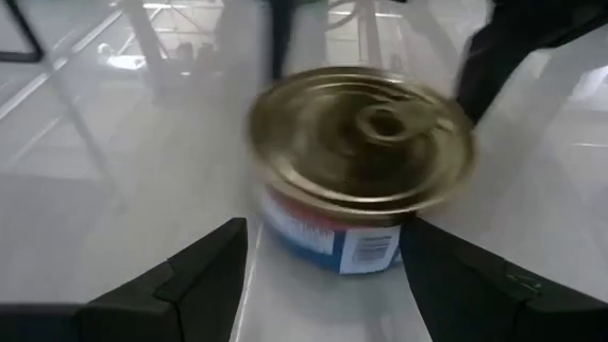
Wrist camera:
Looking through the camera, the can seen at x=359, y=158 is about 12cm away.
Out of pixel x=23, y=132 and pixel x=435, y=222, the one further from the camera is pixel x=23, y=132.
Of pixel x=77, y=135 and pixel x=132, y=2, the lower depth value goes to pixel x=77, y=135.
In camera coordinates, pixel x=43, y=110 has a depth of 20cm.
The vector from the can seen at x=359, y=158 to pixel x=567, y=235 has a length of 10cm.
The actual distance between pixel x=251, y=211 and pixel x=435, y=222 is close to 8cm.
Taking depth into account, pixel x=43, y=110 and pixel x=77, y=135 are 4cm apart.
